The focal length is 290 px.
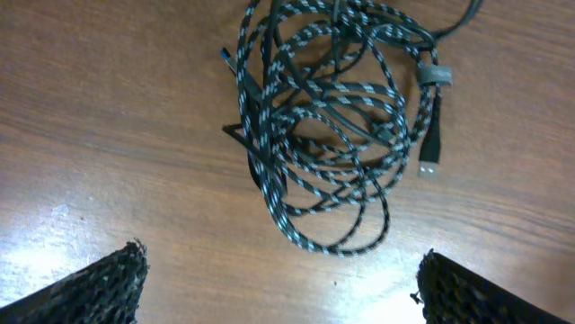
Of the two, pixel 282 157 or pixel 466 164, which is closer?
pixel 282 157

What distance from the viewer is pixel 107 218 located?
0.804 feet

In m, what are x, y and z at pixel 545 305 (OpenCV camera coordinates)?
(0.269, 0.149, 0.302)

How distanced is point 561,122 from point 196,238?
1.135 feet

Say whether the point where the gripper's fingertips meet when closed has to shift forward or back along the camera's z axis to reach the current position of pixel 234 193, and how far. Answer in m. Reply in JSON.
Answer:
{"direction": "forward", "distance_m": 0.155}

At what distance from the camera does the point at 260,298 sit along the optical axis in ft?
0.892

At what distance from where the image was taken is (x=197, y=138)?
23.9 cm

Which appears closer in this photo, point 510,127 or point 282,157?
point 282,157

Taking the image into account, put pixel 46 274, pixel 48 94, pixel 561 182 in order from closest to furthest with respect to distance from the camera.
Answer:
pixel 48 94, pixel 46 274, pixel 561 182

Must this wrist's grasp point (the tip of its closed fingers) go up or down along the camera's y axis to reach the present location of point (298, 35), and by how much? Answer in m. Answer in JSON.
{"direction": "up", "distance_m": 0.128}

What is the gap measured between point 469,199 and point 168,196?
27.2cm

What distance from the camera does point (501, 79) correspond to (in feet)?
0.826

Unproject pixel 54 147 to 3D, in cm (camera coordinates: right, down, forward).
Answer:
(-18.7, -1.2, 23.1)

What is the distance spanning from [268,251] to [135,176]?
130mm

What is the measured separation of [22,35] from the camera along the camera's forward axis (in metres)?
0.214

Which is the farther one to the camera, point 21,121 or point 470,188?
point 470,188

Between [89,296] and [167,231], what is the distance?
0.634 ft

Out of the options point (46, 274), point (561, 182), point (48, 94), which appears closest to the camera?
point (48, 94)

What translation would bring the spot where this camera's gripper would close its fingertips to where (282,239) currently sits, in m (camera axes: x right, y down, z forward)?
(-0.004, 0.036, 0.167)

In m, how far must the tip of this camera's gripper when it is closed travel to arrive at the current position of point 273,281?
0.191

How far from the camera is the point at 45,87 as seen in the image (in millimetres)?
222

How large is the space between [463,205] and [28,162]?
37.6 centimetres

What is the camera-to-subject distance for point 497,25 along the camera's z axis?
0.243 meters

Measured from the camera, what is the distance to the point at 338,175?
9.98 inches

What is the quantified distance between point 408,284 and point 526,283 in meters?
0.127

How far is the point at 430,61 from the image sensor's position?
0.787 ft

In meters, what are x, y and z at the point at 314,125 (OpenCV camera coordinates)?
(0.022, -0.031, 0.244)
